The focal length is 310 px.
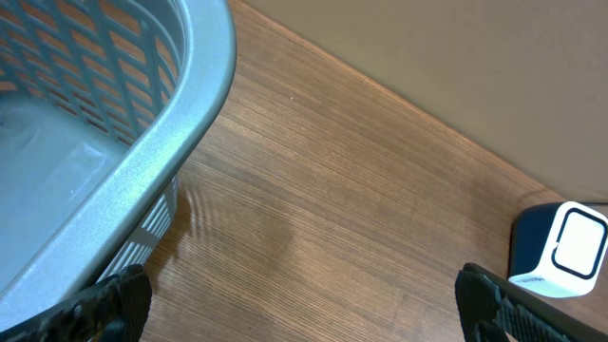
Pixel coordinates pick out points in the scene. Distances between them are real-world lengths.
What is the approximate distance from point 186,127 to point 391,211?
0.370 meters

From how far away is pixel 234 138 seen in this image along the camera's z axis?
16.06 inches

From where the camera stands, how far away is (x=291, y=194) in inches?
15.87

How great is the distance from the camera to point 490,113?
45.3cm

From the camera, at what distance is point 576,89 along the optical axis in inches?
14.41

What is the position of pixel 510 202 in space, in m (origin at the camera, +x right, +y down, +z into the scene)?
(0.329, 0.049, 0.490)

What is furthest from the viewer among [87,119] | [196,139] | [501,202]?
[501,202]

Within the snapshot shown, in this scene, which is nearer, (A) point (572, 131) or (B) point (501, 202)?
(A) point (572, 131)

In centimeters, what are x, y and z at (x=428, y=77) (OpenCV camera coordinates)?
(18.0, -13.8, 44.7)

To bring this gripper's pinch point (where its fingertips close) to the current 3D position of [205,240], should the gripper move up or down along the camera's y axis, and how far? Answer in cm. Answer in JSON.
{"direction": "down", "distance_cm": 4.6}

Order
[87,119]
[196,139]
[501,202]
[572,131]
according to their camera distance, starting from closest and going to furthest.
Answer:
[196,139] < [87,119] < [572,131] < [501,202]

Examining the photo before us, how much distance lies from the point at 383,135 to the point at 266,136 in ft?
0.585

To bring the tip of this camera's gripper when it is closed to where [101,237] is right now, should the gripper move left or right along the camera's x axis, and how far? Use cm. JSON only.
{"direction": "left", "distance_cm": 6.0}

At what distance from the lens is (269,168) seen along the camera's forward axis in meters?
0.407

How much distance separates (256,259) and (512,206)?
1.350 ft

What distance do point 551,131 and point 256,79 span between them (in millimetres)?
426

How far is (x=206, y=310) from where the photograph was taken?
33.6 centimetres

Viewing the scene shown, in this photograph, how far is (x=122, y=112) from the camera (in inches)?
10.86

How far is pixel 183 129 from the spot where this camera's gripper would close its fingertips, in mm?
65

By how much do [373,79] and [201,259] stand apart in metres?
0.368

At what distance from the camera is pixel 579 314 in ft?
1.502

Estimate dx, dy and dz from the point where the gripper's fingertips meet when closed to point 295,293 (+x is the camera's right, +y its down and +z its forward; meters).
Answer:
(-0.010, 0.110, 0.271)

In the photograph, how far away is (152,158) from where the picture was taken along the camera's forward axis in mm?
102

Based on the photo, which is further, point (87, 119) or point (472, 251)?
point (472, 251)

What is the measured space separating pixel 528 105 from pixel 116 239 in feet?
1.622

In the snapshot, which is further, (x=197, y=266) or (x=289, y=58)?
(x=289, y=58)

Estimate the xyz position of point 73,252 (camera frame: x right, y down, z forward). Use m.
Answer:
(-0.067, 0.023, 0.089)
